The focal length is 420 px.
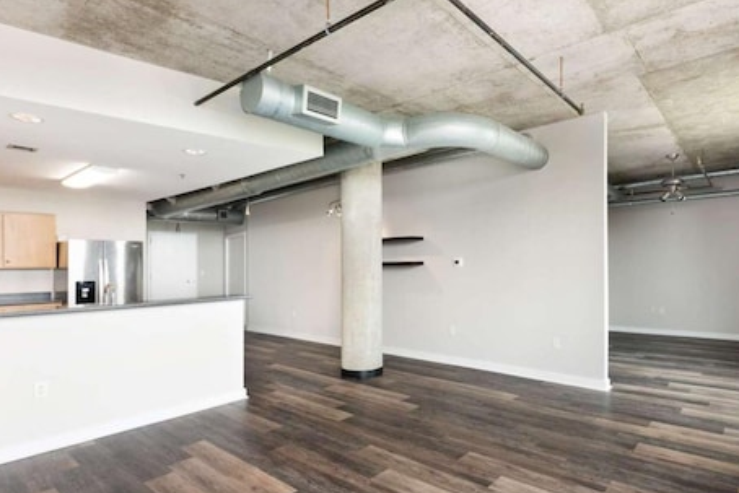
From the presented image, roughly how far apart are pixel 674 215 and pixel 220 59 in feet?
27.0

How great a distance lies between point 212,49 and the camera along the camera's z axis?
10.9 ft

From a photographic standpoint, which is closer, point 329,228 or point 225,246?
point 329,228

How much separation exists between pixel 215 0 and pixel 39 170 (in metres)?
3.44

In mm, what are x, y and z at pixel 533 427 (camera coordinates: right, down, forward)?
(1420, 1558, 3375)

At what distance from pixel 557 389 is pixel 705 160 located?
4728 mm

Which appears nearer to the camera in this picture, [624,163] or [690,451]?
[690,451]

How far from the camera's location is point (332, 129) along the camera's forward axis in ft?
11.3

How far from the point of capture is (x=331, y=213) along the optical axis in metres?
7.54

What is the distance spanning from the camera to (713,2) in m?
2.48

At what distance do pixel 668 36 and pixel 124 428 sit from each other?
540cm

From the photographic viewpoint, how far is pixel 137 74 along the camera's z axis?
3486 millimetres

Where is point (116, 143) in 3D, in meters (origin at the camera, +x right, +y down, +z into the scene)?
(-2.12, -0.86, 3.95)

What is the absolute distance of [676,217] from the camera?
7.49 m

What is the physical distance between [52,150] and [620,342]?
813cm

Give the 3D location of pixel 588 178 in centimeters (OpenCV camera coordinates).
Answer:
(250, -77, 447)

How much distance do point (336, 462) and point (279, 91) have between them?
2.61 meters

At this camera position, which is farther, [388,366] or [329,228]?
[329,228]

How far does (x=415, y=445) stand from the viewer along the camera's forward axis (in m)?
3.16

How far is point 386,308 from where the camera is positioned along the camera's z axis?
6.75m

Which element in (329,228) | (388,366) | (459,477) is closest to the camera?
(459,477)

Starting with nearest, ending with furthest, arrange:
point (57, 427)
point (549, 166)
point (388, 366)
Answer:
point (57, 427), point (549, 166), point (388, 366)

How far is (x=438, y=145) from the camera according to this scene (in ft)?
13.0
